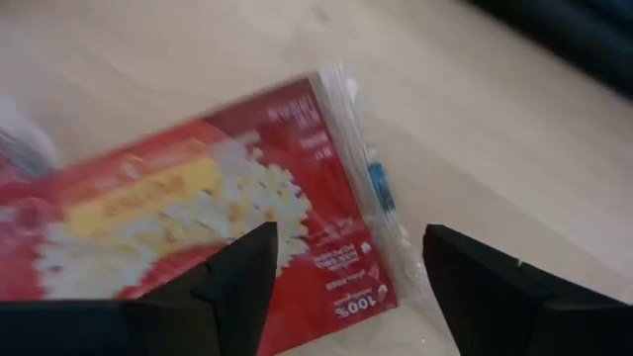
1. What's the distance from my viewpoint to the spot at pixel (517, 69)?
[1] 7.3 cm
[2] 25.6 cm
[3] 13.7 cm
3
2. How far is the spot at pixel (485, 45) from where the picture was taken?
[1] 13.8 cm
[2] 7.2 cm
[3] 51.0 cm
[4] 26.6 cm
1
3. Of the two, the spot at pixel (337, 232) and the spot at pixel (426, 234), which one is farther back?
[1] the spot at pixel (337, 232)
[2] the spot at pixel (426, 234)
1
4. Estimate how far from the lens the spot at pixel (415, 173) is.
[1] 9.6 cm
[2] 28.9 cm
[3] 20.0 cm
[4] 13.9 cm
4
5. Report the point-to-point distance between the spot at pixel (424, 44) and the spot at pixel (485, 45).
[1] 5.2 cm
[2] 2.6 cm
2
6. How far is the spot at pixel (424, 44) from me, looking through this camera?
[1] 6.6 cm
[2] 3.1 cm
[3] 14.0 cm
3
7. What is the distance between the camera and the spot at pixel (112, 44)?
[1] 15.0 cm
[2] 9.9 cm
1
